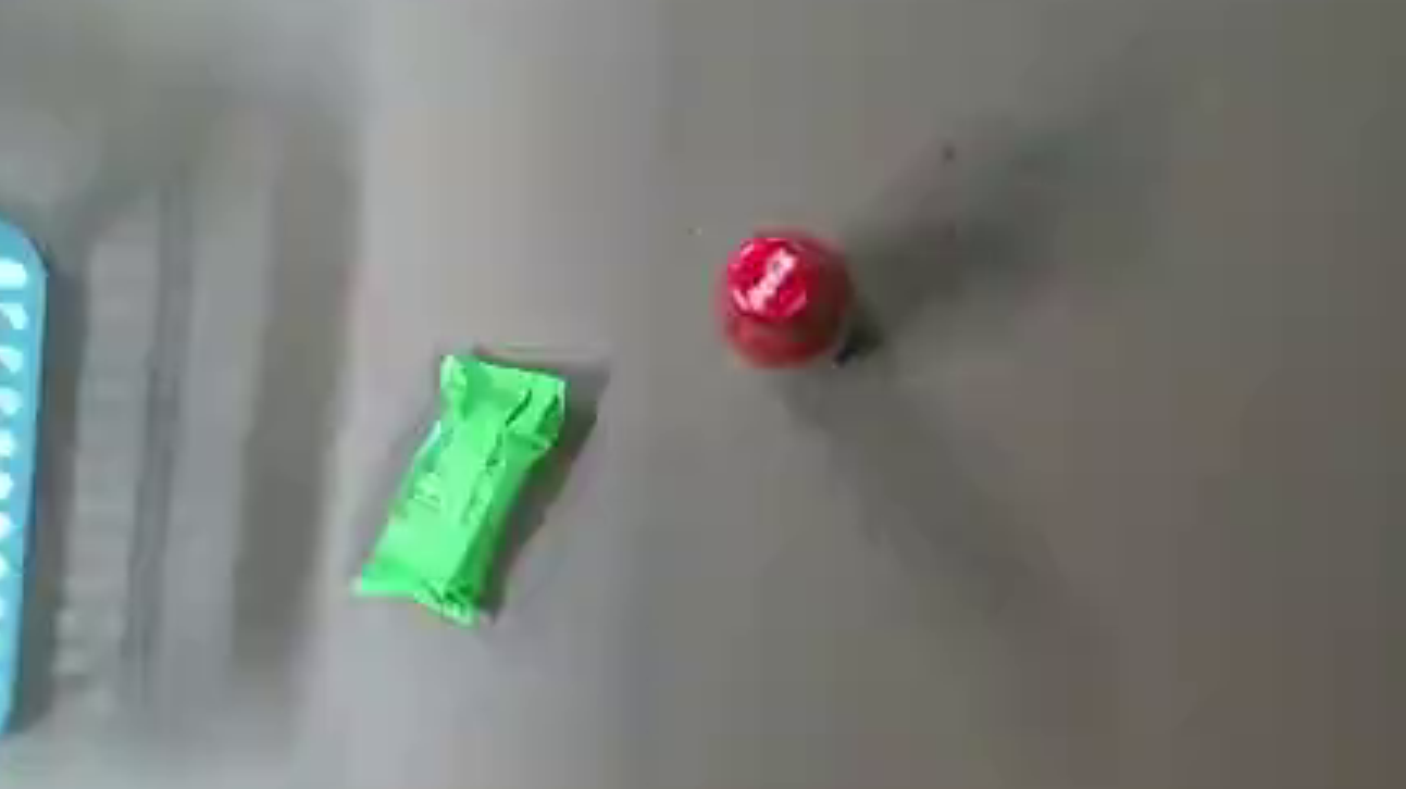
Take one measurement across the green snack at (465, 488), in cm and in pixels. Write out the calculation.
Actual span ≈ 11.5 cm
Endpoints: (421, 602), (514, 365)
Span in pixels = √((514 − 421)² + (602 − 365)²) = 255 px
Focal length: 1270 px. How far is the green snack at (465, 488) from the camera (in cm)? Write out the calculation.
Distance from the camera = focal length × actual span / span in pixels = 1270 × 11.5 / 255 = 57.3 cm
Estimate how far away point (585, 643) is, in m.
0.602
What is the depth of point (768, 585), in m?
0.594
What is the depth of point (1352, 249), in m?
0.562
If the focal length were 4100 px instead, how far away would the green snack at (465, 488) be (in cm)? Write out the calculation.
Distance from the camera = focal length × actual span / span in pixels = 4100 × 11.5 / 255 = 184.9 cm
